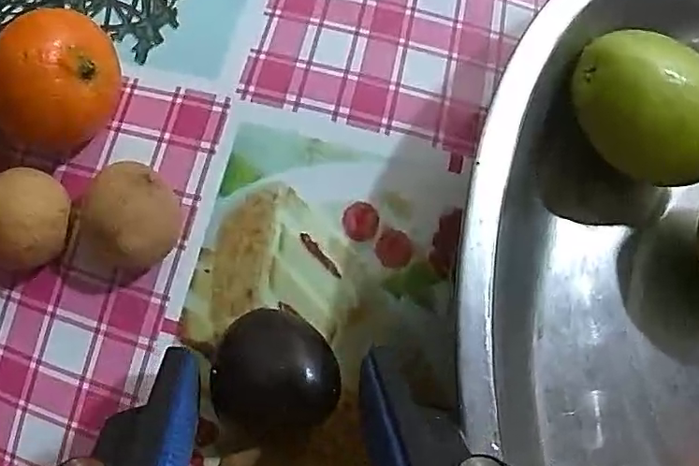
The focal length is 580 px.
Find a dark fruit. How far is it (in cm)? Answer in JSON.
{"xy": [273, 383], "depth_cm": 11.5}
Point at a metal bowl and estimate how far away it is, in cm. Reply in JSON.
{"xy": [595, 336], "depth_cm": 13.2}
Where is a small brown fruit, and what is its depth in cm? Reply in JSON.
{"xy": [19, 213], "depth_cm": 12.6}
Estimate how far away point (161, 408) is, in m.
0.09
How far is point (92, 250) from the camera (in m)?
0.13
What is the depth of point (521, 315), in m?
0.13
